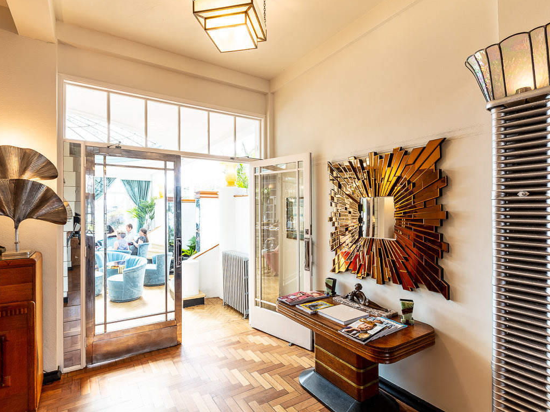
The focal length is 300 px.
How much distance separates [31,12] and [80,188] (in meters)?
1.46

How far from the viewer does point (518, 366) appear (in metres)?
1.49

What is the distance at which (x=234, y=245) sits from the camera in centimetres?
512

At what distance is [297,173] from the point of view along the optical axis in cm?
352

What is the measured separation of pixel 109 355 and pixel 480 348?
3.29m

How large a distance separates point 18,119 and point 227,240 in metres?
3.25

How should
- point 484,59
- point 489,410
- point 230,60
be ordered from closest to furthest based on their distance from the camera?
point 484,59
point 489,410
point 230,60

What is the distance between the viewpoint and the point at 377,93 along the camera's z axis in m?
2.75

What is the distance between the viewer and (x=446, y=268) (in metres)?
2.23

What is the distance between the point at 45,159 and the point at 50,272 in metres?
1.01

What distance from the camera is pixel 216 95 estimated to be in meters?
3.78

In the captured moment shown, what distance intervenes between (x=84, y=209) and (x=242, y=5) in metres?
2.37

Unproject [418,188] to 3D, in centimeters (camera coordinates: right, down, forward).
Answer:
(111, -14, 236)

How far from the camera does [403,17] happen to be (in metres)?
2.52

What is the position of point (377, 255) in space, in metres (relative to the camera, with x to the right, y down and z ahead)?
(0.90, 0.43, 2.68)

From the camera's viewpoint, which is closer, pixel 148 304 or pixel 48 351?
pixel 48 351

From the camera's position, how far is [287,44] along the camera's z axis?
326 cm

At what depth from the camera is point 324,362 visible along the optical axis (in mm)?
2618

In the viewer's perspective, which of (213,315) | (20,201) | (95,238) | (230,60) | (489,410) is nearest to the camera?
(489,410)

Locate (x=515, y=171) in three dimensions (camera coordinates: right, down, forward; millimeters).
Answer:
(1204, -173, 1543)

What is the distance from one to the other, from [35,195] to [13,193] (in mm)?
136

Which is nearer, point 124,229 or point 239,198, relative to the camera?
point 124,229

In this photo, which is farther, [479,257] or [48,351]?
[48,351]
